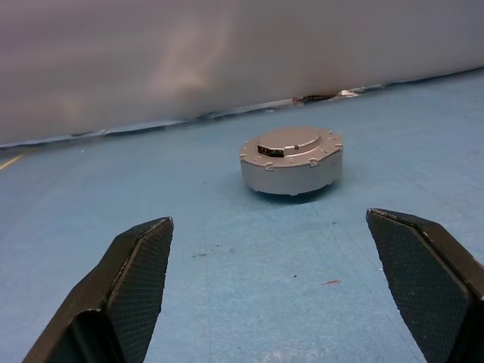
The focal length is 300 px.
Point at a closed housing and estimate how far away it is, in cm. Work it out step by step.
Position in the image: (291, 175)
Edge pixels: (240, 161), (342, 161)
Size in pixels = 342 - 240 = 102 px
Physical size: about 9.2 cm
Depth = focal length * physical size / size in pixels = 300 * 9.2 / 102 = 27.1 cm
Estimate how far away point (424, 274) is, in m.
0.073
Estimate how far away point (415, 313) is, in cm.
7.7
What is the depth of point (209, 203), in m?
0.272
